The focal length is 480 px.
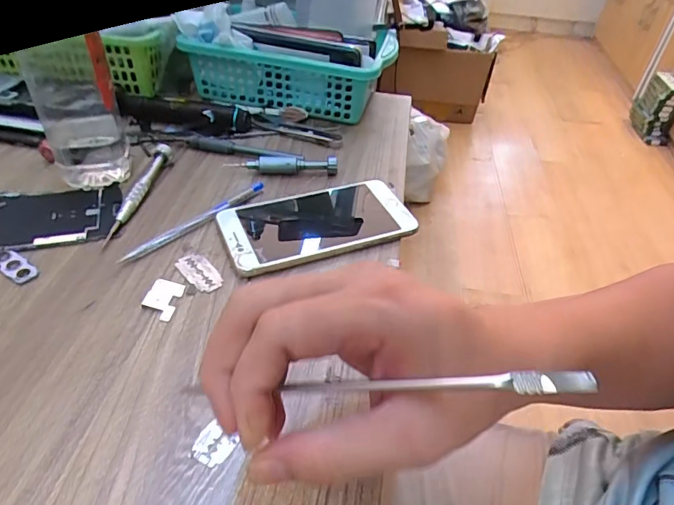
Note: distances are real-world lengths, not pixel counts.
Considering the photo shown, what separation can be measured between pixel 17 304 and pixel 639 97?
2500mm

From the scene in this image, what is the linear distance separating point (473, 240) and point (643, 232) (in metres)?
0.693

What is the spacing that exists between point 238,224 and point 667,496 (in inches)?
13.53

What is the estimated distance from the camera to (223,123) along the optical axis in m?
0.505

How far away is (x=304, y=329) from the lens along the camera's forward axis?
18.6 centimetres

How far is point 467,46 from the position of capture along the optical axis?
84.14 inches

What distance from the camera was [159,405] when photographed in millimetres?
276

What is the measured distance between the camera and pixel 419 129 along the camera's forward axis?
1.661 meters

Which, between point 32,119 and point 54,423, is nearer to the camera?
point 54,423

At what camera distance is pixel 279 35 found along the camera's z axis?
516mm

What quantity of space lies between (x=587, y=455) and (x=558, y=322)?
0.688 feet

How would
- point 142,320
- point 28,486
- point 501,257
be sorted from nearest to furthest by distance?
point 28,486 < point 142,320 < point 501,257

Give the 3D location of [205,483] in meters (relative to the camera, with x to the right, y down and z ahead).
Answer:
(-0.067, 0.118, 0.246)

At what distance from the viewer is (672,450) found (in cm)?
34.4

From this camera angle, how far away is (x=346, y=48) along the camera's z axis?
519 mm

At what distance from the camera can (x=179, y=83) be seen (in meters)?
0.597

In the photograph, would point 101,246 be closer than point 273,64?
Yes

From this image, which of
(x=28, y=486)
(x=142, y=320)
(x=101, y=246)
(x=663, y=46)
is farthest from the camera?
(x=663, y=46)

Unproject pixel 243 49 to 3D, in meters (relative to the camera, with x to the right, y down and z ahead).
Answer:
(-0.101, -0.218, 0.516)

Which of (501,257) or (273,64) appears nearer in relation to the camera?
(273,64)

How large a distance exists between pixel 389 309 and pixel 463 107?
2103 mm

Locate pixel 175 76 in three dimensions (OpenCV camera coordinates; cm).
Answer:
(-19.7, -21.5, 58.6)

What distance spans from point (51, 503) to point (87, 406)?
5.3 centimetres
